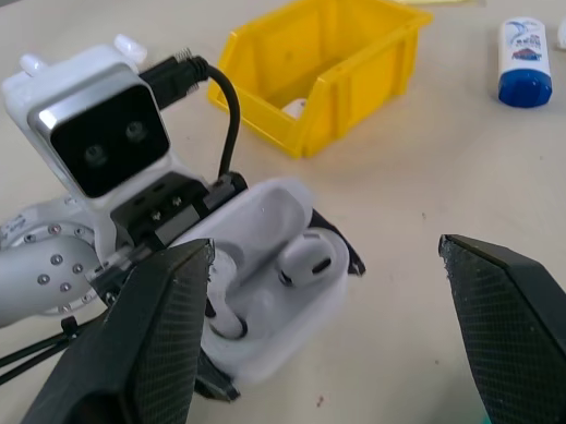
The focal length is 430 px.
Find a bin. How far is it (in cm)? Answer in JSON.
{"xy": [338, 48], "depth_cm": 46.5}
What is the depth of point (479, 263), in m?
0.08
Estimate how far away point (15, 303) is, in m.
0.21
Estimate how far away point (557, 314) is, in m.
0.07
